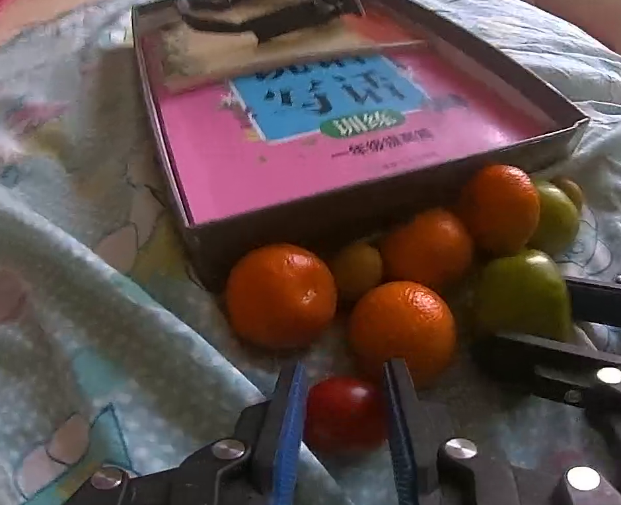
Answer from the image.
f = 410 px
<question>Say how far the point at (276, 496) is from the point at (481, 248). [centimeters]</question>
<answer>13.1 centimetres</answer>
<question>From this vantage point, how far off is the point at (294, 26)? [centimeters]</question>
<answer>26.6 centimetres</answer>
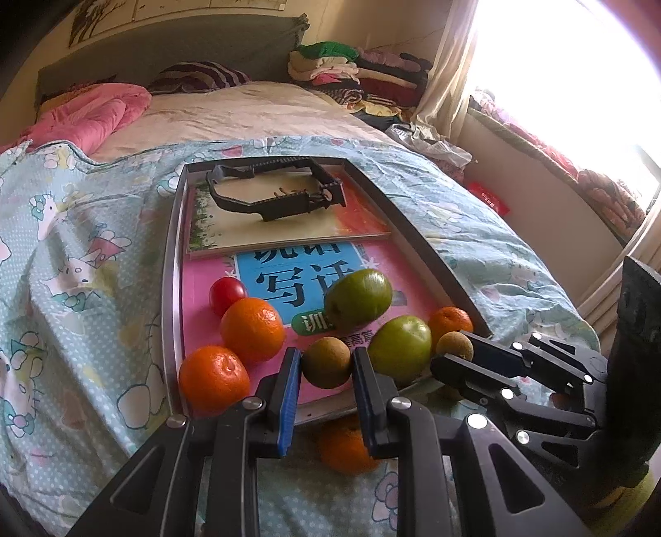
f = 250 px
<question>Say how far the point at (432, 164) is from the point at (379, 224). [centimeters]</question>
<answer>43.7 centimetres</answer>
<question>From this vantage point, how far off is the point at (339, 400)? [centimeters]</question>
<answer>14.6 centimetres</answer>
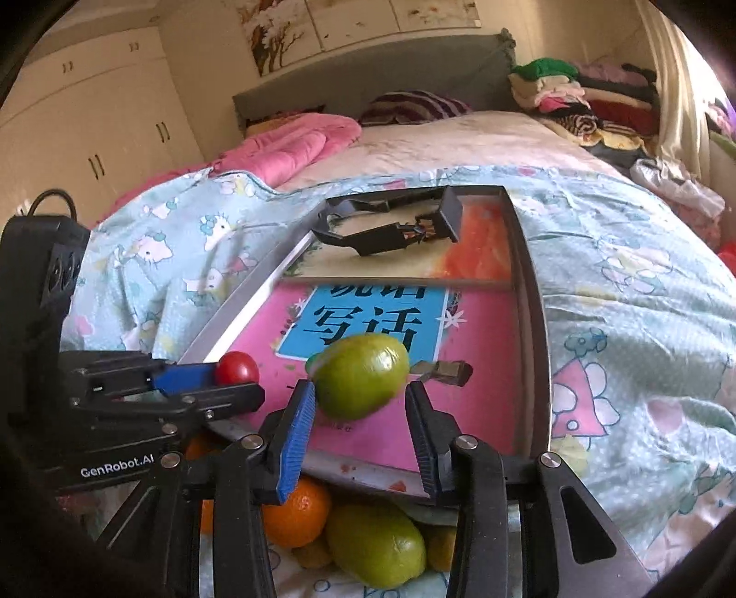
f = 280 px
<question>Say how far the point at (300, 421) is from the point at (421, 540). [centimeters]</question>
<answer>7.3 centimetres</answer>
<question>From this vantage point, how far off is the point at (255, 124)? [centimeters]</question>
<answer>176.1 centimetres</answer>
